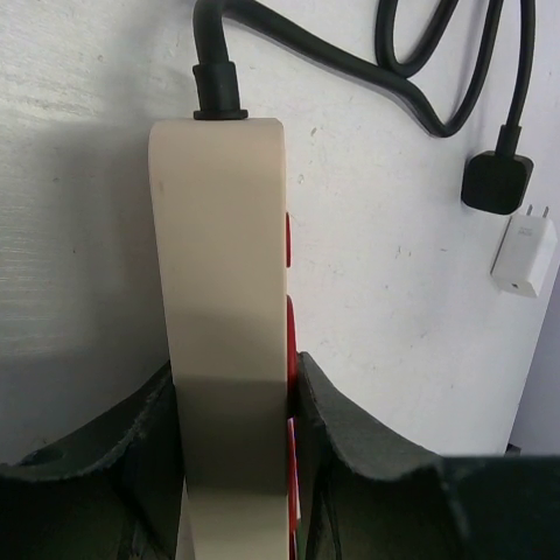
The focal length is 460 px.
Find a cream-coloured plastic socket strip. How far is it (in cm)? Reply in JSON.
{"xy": [216, 172], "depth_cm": 9.0}
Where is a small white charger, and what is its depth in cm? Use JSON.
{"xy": [530, 242], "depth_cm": 36.5}
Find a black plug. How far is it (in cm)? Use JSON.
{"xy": [496, 175], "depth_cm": 27.5}
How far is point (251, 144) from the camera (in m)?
0.088
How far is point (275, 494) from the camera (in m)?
0.124
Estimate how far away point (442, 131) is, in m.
0.244
